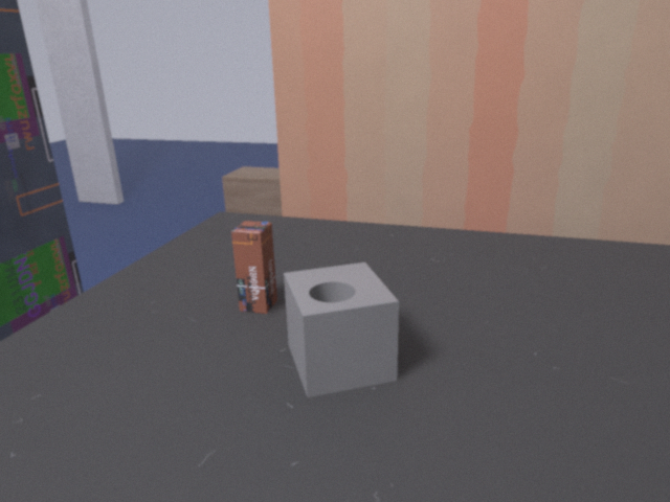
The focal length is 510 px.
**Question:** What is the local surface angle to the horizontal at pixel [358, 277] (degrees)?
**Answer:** 0 degrees.

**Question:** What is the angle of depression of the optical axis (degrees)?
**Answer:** 22 degrees.

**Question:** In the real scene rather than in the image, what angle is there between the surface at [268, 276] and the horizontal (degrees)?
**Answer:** 89 degrees.

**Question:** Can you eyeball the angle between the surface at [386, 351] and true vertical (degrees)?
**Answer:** 0 degrees.

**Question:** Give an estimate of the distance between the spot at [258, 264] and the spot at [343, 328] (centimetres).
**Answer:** 11.7 cm.

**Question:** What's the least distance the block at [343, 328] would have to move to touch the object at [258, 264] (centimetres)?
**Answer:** 4.9 cm.

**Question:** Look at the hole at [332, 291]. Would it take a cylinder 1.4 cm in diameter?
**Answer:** Yes.

